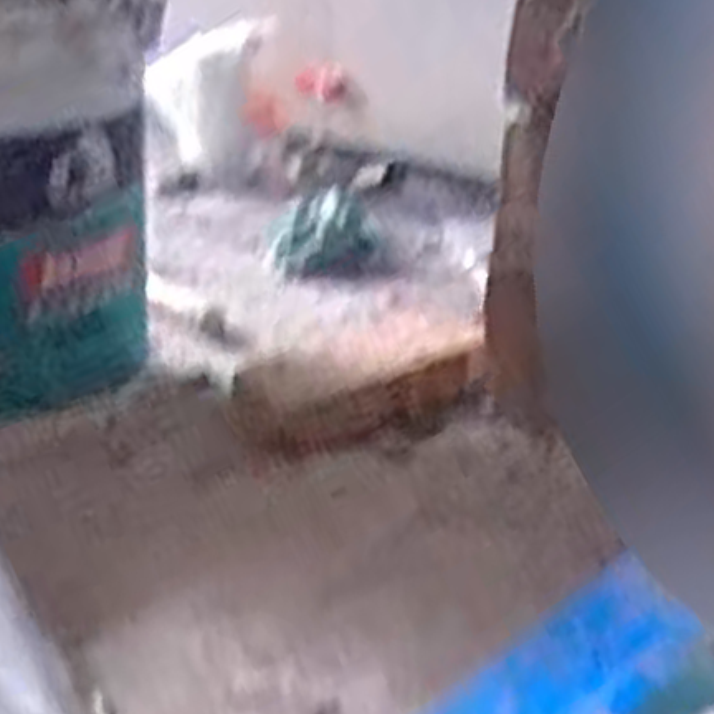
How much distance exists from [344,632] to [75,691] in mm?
188

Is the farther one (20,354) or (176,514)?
(20,354)

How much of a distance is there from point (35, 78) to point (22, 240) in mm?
127

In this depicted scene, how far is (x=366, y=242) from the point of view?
1.523 metres

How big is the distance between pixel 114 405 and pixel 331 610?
0.390 meters

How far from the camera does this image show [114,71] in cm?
104.1

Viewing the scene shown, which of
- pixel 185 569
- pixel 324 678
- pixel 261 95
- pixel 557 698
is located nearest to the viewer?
pixel 557 698

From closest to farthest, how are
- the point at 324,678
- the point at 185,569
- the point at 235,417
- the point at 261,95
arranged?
the point at 324,678
the point at 185,569
the point at 235,417
the point at 261,95

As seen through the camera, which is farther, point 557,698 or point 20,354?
point 20,354

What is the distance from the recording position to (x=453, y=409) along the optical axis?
1.073 meters

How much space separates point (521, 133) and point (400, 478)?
0.264 metres

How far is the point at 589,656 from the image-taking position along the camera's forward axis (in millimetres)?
692

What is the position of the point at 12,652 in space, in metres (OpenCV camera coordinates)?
(-0.180, 0.153, 0.666)

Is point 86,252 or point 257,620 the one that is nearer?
point 257,620

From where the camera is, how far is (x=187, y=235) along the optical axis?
154.6 centimetres

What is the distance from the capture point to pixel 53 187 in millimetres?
1015

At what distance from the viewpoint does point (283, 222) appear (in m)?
1.527

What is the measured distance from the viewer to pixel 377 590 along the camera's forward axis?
32.61 inches

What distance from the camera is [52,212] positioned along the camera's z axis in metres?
1.020

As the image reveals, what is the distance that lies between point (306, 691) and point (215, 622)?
89mm

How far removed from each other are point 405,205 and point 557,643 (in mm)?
980

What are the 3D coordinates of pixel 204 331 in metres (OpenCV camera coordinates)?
(-0.155, -0.025, 1.329)

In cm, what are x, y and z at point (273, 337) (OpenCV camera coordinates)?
(-8.5, -1.9, 133.4)
